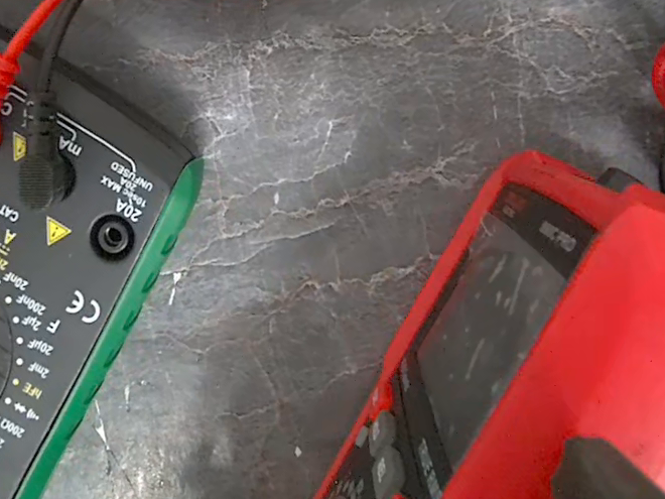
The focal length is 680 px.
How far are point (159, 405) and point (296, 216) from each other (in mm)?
62

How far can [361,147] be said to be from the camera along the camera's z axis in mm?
175

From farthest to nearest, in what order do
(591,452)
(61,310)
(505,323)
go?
1. (61,310)
2. (505,323)
3. (591,452)

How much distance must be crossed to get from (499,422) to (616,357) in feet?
0.062

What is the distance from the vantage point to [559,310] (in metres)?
0.106

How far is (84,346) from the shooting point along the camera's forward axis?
0.158m

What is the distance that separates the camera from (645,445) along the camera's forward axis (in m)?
0.107

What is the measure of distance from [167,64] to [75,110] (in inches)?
1.23

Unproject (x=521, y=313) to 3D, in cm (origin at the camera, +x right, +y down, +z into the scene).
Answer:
(3.0, 0.8, 11.7)

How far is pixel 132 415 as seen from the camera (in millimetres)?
191

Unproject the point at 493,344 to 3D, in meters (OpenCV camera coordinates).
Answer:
(0.027, 0.014, 0.122)

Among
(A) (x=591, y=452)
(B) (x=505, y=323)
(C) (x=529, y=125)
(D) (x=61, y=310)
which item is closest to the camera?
(A) (x=591, y=452)

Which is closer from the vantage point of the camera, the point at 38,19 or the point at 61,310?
the point at 38,19

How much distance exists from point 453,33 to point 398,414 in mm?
86

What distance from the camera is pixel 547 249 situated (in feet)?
0.394

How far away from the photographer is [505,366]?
0.374 feet

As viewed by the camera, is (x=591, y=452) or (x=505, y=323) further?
(x=505, y=323)

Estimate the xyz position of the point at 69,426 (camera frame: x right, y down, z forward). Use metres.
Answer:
(-0.063, 0.038, 0.165)

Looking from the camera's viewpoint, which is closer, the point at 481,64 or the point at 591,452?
the point at 591,452

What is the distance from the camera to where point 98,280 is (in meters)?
0.155

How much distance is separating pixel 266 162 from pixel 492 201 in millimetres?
57

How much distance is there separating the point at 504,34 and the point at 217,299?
99mm

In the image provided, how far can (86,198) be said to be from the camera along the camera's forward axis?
0.150 m
